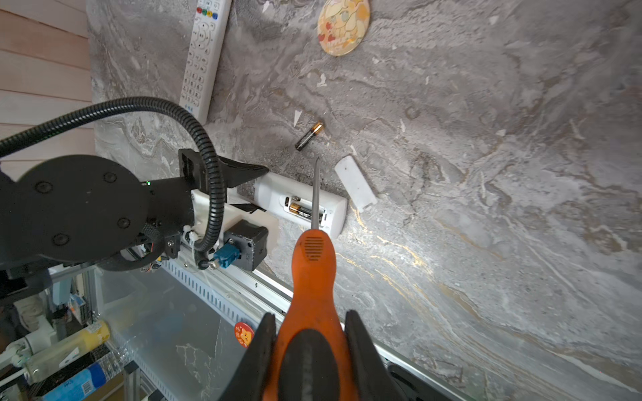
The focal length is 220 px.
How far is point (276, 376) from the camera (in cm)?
6.8
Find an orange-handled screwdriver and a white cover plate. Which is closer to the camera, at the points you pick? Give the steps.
Orange-handled screwdriver: pixel (314, 277), depth ≈ 9.6 cm
White cover plate: pixel (356, 187), depth ≈ 25.3 cm
Comparison: 9.6 < 25.3
Closer: orange-handled screwdriver
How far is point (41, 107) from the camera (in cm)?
51.1
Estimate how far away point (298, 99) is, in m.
0.276
